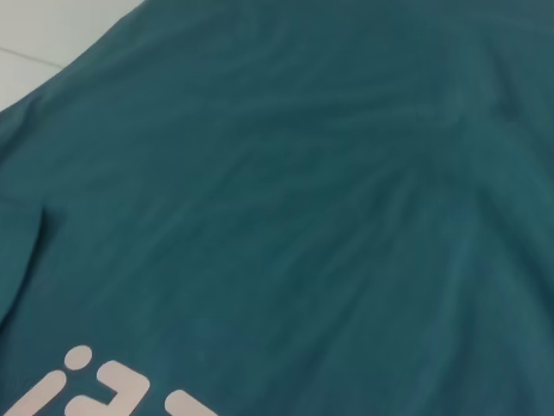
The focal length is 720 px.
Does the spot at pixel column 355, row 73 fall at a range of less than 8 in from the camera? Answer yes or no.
No

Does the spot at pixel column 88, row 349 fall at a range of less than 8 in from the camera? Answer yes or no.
No

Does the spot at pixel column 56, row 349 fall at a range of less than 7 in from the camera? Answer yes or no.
No

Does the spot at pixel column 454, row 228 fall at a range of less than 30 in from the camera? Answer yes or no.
Yes

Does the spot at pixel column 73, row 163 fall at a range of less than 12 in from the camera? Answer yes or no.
No

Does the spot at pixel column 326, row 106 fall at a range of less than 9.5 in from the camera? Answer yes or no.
No

